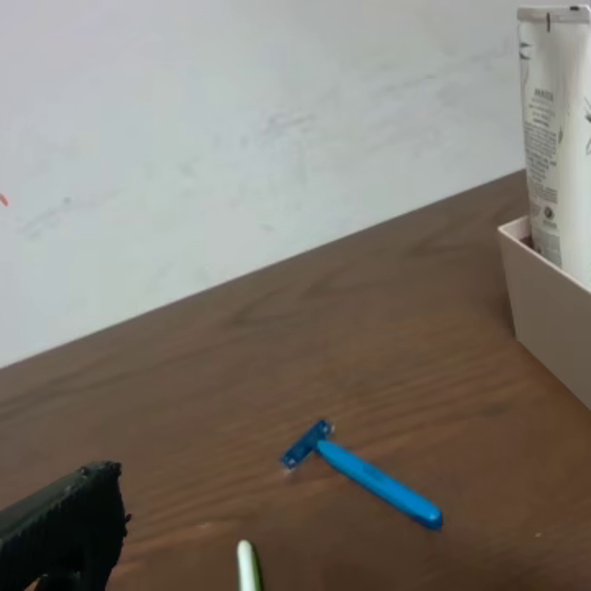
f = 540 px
Suppose two grippers wait at opposite side edges of the image. Which one, left or right, has the shorter reach to the tube?
Answer:
Right.
Shifting the gripper to the camera's left: is that moving closer to the tube?
Answer:
No.
